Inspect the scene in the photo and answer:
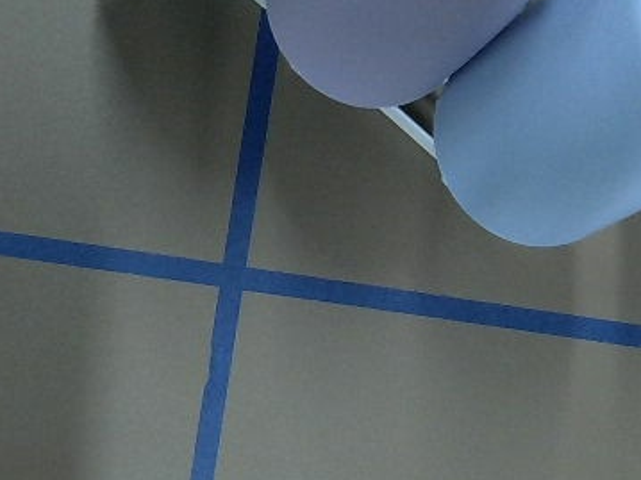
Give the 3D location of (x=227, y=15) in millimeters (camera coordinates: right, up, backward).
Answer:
(-40, 95, -357)

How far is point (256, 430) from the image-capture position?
351mm

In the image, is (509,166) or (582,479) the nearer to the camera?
(509,166)

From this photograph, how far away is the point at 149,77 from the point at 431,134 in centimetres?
12.2

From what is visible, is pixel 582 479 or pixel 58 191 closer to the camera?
pixel 58 191

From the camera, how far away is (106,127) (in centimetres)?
34.8

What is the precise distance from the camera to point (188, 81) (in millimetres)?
354

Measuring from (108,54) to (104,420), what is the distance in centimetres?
15.5

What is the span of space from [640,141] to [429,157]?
144 mm

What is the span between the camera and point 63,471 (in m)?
0.339

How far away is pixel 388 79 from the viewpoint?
0.911 ft

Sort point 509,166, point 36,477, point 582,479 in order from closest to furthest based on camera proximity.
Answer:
1. point 509,166
2. point 36,477
3. point 582,479

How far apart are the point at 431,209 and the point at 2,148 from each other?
184mm

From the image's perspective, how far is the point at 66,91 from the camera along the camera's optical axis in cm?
34.7

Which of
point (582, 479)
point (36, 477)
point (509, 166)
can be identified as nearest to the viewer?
point (509, 166)

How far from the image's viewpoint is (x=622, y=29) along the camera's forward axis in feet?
0.712

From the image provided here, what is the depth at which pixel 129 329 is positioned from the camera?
13.61 inches

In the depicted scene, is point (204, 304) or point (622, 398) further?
point (622, 398)

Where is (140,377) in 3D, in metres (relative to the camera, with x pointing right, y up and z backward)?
(-0.077, -0.059, -0.345)

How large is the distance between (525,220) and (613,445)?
0.149 metres

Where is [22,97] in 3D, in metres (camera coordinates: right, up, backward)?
(-0.125, 0.060, -0.344)

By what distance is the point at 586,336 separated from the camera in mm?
373

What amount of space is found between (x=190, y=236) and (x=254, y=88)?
0.069 m
